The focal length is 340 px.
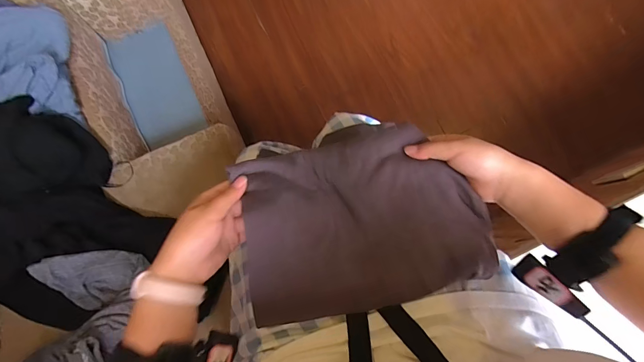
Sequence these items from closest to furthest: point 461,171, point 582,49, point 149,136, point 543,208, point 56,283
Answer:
point 543,208
point 461,171
point 56,283
point 149,136
point 582,49

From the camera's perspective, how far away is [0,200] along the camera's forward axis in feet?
1.814

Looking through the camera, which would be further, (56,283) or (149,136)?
(149,136)

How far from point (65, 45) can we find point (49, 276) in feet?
1.415

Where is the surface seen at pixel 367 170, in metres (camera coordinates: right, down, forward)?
(0.053, -0.012, 0.384)

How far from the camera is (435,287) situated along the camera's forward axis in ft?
1.133

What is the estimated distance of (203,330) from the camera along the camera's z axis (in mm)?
575

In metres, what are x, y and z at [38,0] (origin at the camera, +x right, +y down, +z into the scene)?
(-0.593, -0.379, 0.703)

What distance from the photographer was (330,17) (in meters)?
1.066

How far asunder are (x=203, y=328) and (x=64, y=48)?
586 mm

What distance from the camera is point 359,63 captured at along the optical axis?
1028 millimetres

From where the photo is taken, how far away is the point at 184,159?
61.1 centimetres

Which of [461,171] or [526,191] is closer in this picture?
[526,191]

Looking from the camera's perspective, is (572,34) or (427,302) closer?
(427,302)

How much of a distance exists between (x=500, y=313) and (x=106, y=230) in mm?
626

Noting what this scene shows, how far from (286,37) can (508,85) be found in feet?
2.247

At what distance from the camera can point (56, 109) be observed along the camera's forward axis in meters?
0.608

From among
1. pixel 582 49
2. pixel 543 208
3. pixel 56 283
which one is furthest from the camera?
pixel 582 49

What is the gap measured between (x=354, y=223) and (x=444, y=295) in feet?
0.421

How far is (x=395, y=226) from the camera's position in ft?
1.188

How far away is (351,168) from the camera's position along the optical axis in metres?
0.385

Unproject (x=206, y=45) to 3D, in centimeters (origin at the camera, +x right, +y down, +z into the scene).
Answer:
(-36.9, -43.1, 107.1)

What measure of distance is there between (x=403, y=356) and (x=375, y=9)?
1021 millimetres
